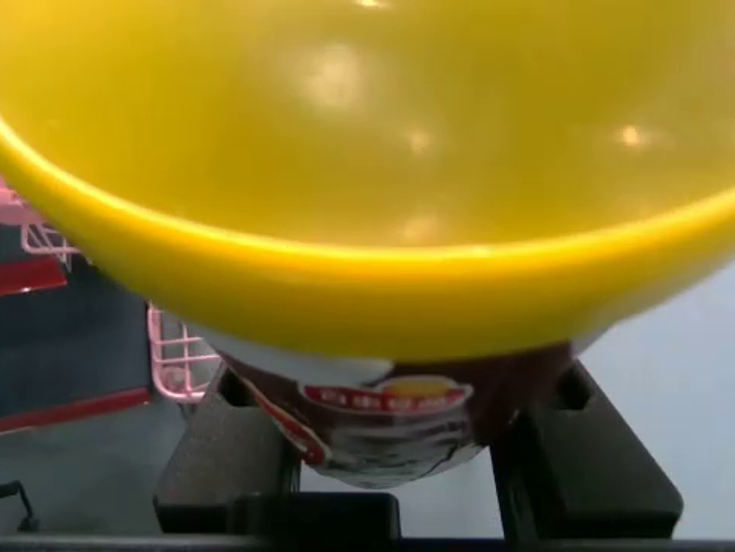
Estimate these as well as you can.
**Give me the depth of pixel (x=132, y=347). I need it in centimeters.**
About 90.2 centimeters from the camera.

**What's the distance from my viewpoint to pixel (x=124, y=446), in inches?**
Roughly 37.5 inches.

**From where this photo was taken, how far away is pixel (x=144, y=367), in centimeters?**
Somewhere near 89.1 centimeters.

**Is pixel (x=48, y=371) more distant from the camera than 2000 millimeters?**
Nope.

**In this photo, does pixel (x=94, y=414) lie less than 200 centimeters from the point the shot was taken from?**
Yep.

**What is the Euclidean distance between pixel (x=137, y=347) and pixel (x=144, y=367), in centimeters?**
About 4.1 centimeters apart.

